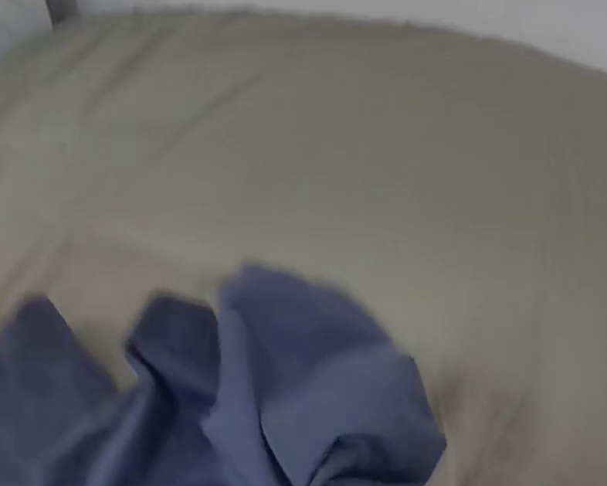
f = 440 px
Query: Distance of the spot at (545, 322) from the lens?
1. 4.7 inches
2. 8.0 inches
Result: 2.
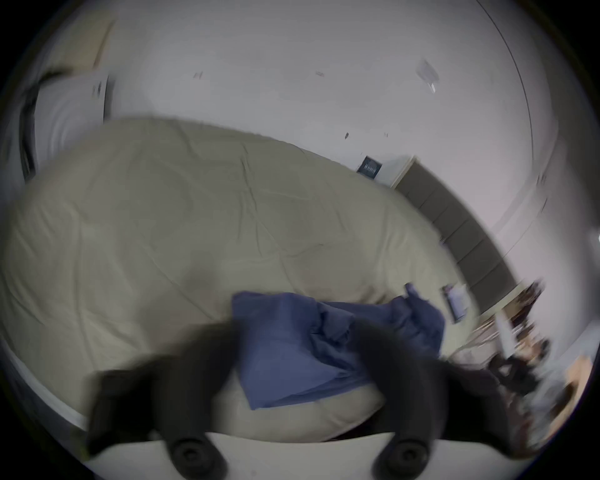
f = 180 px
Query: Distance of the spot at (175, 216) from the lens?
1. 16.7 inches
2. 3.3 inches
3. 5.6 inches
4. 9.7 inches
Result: 4.
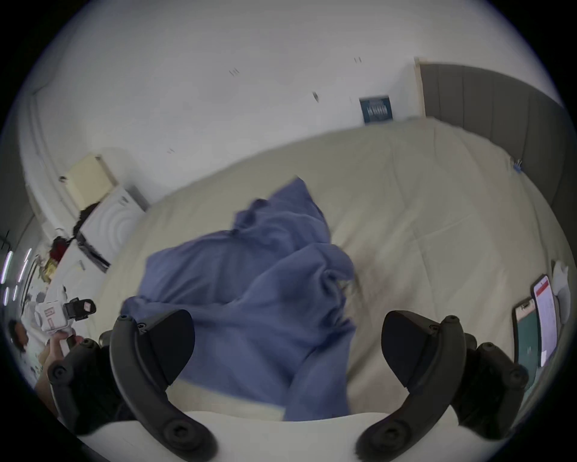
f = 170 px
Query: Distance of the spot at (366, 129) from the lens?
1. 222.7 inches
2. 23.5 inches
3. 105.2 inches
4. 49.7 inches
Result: 2.
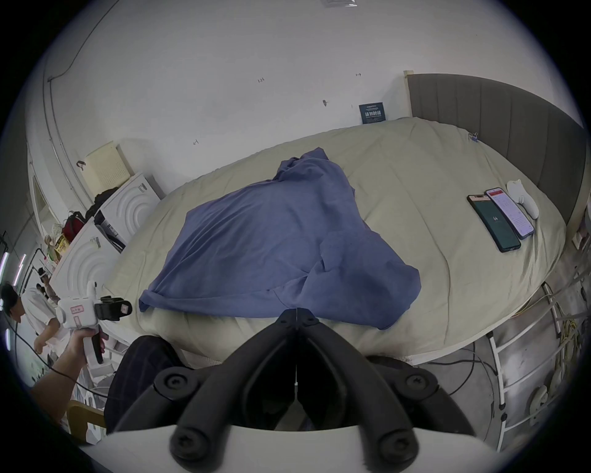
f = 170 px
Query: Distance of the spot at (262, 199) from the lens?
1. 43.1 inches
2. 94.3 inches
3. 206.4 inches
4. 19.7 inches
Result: 4.
